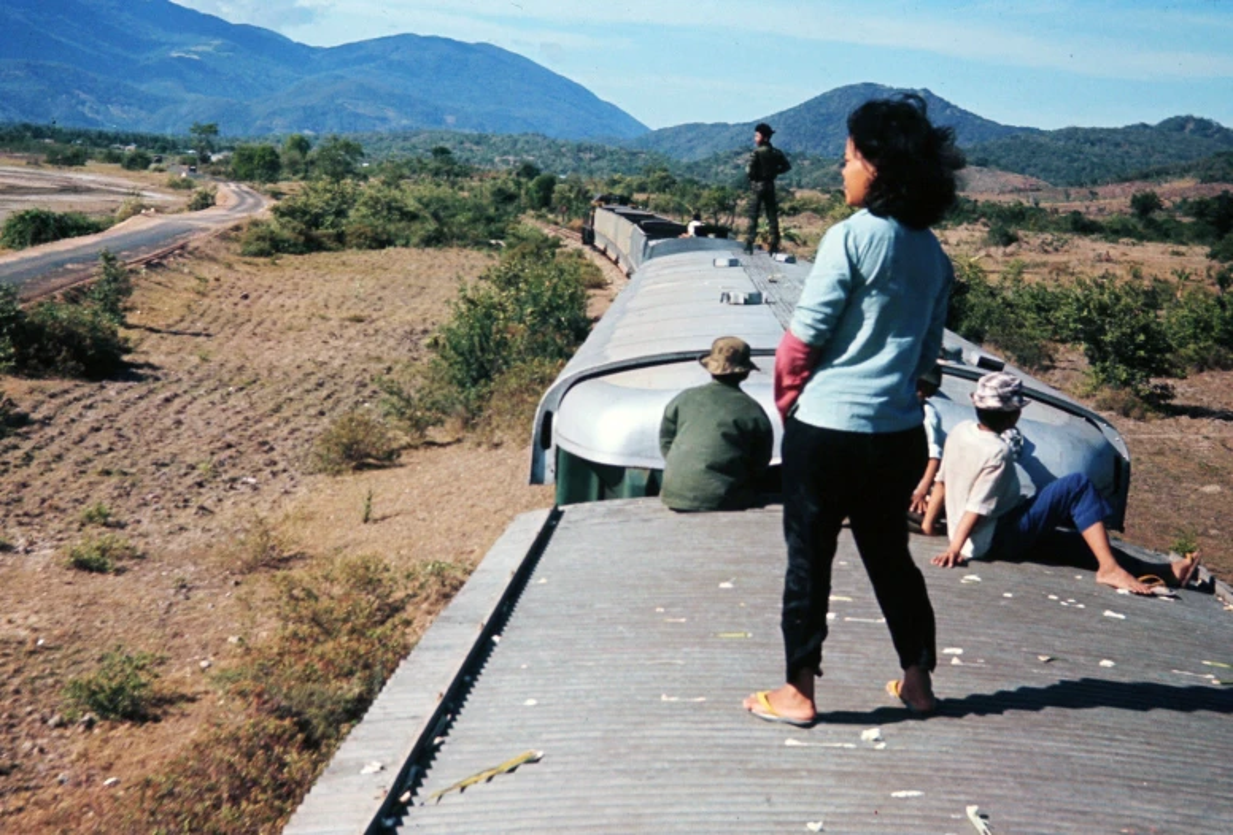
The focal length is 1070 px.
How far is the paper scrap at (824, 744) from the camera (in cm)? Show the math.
Opposite edges: (783, 742), (857, 745)
Actual span ~ 23.1 cm
Span in pixels = sqrt((857 - 783)**2 + (745 - 742)**2) = 74 px
Depth = focal length * actual span / span in pixels = 1070 * 23.1 / 74 = 334.0 cm
